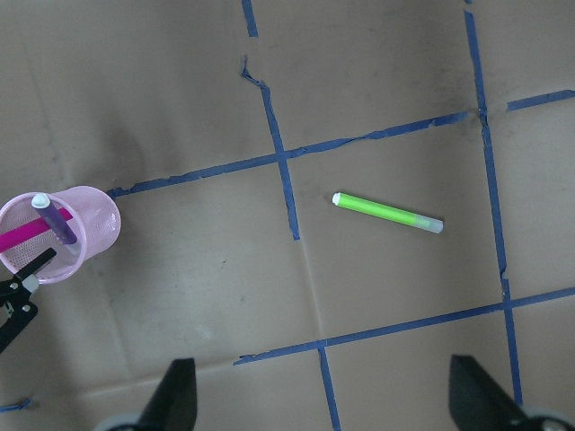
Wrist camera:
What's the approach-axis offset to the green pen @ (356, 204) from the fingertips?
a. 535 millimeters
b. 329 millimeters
b.
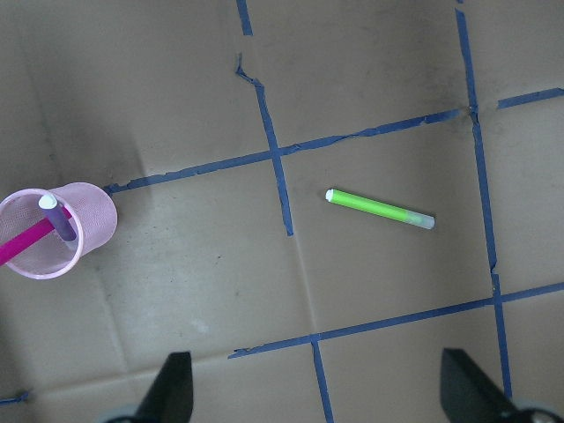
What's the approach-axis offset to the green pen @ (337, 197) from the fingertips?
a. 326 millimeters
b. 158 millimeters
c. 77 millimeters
a.
